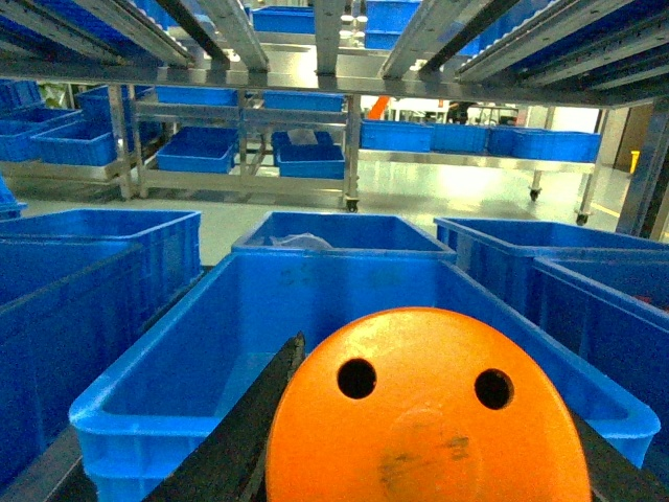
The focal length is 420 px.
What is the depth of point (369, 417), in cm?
6.0
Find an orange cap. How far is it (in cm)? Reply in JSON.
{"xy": [423, 419], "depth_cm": 5.9}
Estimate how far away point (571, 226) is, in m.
1.067
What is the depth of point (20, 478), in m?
0.365
